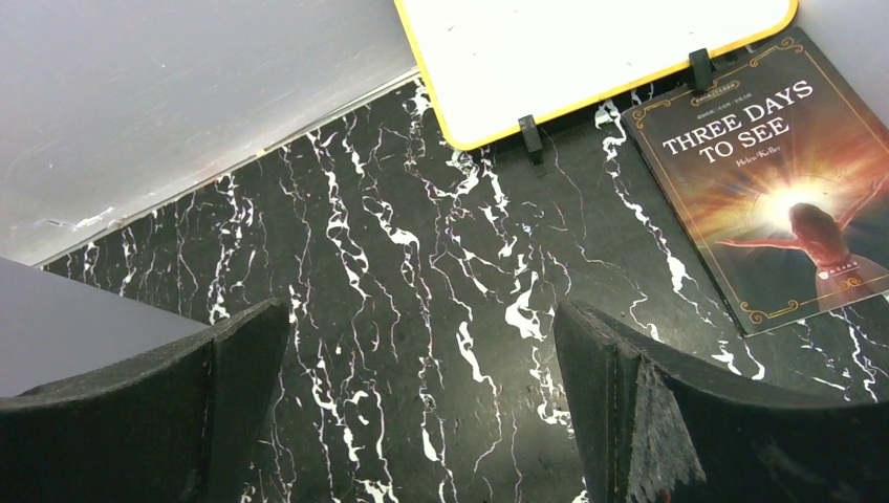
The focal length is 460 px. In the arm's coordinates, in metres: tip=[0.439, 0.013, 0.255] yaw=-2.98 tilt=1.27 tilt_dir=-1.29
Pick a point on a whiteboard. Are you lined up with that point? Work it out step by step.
Whiteboard: pixel (520, 58)
Spot straight below the gripper: (532, 379)
Gap right in the picture ≈ 0.020 m (as if seen from straight overhead; perspective puts the point's pixel left of the landing spot)
Gap up in the picture ≈ 0.262 m
Picture right, in the arm's axes = (cos(yaw), sin(yaw)) = (cos(-2.98), sin(-2.98)) = (-0.987, -0.161)
Picture up, in the arm's axes = (-sin(yaw), cos(yaw)) = (0.161, -0.987)
Move = gap right × picture right + gap up × picture up = 0.020 × (-0.987, -0.161) + 0.262 × (0.161, -0.987) = (0.022, -0.262) m
Target = tip + move = (0.439, 0.013) + (0.022, -0.262) = (0.461, -0.249) m
Length of the move = √(0.022² + (-0.262)²) = 0.263 m
Lined up (within 0.02 m)? 0.263 ≥ 0.02, so no
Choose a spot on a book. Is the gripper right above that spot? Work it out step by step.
Book: pixel (763, 147)
Spot straight below the gripper: (532, 379)
Gap right in the picture ≈ 0.195 m
Gap up in the picture ≈ 0.166 m
Picture right, in the arm's axes = (cos(yaw), sin(yaw)) = (cos(-2.98), sin(-2.98)) = (-0.987, -0.161)
Picture up, in the arm's axes = (-sin(yaw), cos(yaw)) = (0.161, -0.987)
Move = gap right × picture right + gap up × picture up = 0.195 × (-0.987, -0.161) + 0.166 × (0.161, -0.987) = (-0.166, -0.195) m
Target = tip + move = (0.439, 0.013) + (-0.166, -0.195) = (0.273, -0.182) m
Length of the move = √((-0.166)² + (-0.195)²) = 0.256 m
Lined up (within 0.02 m)? 0.256 ≥ 0.02, so no
